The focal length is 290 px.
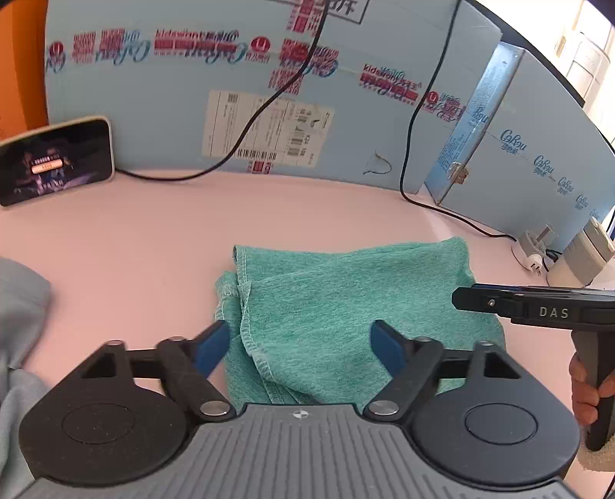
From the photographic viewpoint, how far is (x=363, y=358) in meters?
0.160

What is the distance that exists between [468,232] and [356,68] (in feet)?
0.926

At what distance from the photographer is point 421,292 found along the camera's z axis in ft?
0.751

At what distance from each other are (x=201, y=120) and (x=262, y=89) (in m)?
0.067

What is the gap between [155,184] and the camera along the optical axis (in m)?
0.262

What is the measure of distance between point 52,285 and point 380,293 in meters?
0.257

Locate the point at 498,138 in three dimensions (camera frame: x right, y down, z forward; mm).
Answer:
(273, -160, 298)

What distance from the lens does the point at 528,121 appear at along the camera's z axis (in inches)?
10.55

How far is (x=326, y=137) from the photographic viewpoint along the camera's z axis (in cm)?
29.5

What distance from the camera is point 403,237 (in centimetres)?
31.3

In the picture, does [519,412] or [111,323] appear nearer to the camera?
[519,412]

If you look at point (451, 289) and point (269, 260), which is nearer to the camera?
point (269, 260)

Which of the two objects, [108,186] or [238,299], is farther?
[108,186]

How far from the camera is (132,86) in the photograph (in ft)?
0.650

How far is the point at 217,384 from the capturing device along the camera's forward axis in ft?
0.522

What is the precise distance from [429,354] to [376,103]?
0.901 feet

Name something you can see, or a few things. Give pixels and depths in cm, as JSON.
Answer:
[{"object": "tabletop", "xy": [135, 250], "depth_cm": 20.6}]

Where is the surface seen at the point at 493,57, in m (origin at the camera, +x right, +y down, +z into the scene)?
(0.261, -0.267, 0.246)
